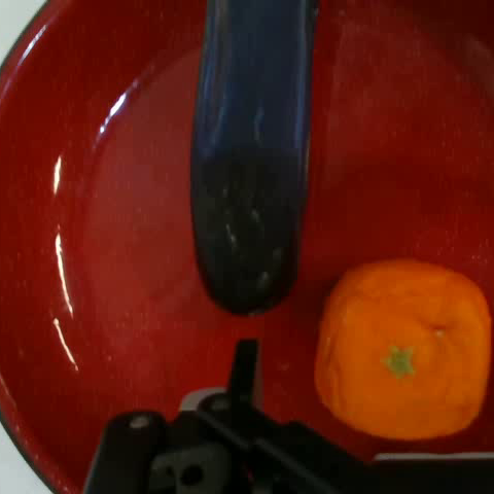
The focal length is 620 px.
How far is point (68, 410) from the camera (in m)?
0.238
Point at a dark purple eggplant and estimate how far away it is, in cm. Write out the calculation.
Pixel: (250, 154)
Edge pixels: (192, 153), (308, 159)
Size in the image = sqrt((308 - 192)**2 + (159 - 153)**2) = 116 px
Actual size ~ 3.8 cm
Depth = focal length * actual size / size in the image = 620 * 3.8 / 116 = 20.3 cm
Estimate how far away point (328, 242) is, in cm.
24.3
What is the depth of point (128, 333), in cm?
25.1
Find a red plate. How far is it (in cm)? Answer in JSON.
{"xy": [45, 258], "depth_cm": 25.1}
